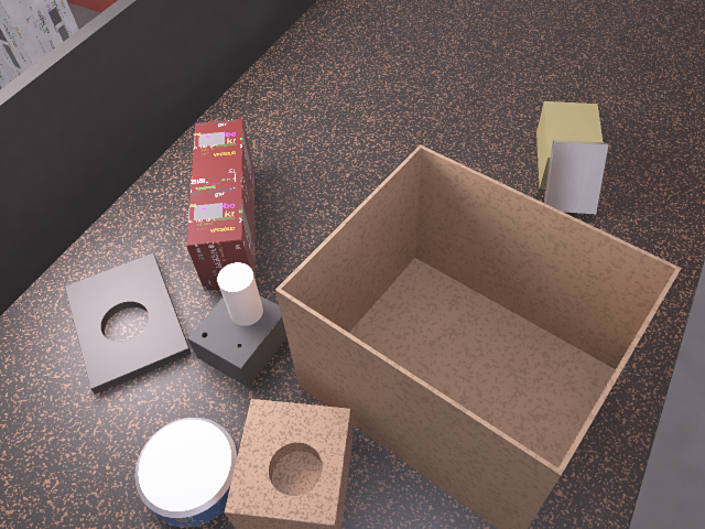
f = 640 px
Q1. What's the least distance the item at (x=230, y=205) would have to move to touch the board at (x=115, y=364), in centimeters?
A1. 3.5 centimetres.

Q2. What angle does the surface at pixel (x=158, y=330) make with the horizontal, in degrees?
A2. 0°.

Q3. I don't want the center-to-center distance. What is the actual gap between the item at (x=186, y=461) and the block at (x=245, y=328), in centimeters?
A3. 5.1 centimetres.

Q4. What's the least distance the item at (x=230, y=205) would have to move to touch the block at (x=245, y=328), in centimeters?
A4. 2.1 centimetres.

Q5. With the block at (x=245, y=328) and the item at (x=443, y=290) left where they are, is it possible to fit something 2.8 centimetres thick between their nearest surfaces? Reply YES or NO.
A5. YES.

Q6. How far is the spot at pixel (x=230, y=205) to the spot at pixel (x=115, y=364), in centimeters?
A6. 19.0 centimetres.

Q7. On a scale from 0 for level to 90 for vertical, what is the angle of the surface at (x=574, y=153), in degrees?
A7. 58°.

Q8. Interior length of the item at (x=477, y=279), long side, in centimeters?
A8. 22.6 centimetres.

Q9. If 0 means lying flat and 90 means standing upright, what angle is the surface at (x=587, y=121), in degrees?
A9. 0°.

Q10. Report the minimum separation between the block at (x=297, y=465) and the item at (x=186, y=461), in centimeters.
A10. 0.5 centimetres.

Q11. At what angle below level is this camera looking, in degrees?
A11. 53°.

